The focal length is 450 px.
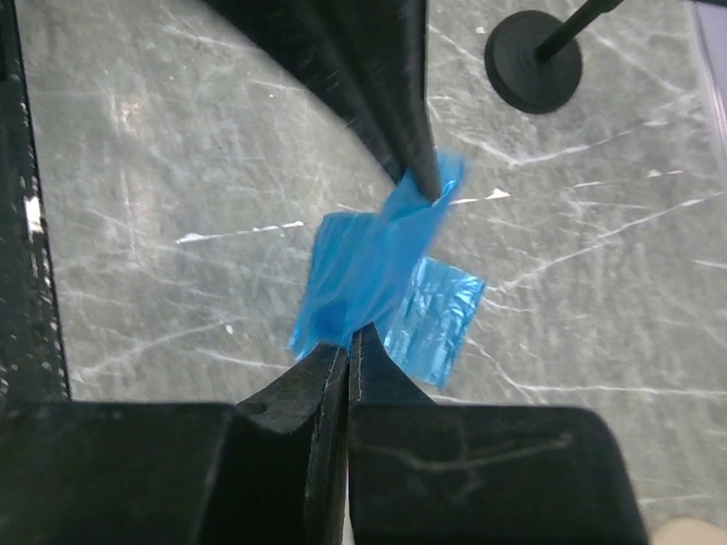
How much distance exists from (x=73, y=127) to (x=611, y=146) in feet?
1.772

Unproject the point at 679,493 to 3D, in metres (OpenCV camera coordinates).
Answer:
(0.343, 0.241, 0.481)

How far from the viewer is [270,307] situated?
414 millimetres

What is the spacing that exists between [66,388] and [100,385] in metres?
0.026

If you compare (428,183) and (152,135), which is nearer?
(428,183)

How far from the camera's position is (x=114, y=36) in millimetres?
405

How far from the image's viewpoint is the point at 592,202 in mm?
486

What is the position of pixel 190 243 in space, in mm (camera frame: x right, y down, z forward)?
(-154, -26, 405)

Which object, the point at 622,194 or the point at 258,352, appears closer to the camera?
the point at 258,352

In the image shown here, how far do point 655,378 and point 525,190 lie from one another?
0.827 ft

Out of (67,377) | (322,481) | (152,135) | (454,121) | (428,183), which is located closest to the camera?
(322,481)

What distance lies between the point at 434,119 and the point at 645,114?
259 millimetres

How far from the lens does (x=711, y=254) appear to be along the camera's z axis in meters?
0.511

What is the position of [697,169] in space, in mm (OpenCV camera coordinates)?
(391, -120, 516)

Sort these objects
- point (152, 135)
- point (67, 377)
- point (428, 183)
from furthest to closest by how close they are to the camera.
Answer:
point (152, 135) → point (67, 377) → point (428, 183)

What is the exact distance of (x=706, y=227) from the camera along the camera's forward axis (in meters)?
0.513

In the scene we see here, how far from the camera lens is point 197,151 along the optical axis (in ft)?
1.350

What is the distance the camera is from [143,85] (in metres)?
0.407

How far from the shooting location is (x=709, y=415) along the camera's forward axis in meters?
0.495

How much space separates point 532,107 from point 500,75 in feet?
0.157

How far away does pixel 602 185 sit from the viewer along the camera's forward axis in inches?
19.27

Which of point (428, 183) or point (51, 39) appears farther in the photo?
point (51, 39)

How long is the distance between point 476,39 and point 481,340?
31.6 cm
